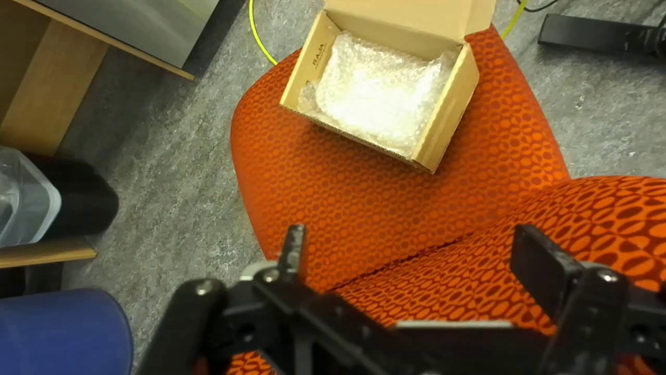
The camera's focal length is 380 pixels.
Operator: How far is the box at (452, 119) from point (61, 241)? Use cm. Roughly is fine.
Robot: I'd say 156 centimetres.
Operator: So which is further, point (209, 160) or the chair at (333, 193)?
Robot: It's point (209, 160).
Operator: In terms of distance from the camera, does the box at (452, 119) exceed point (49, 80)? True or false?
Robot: False
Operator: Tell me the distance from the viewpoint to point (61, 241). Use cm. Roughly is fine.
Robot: Around 146 centimetres.
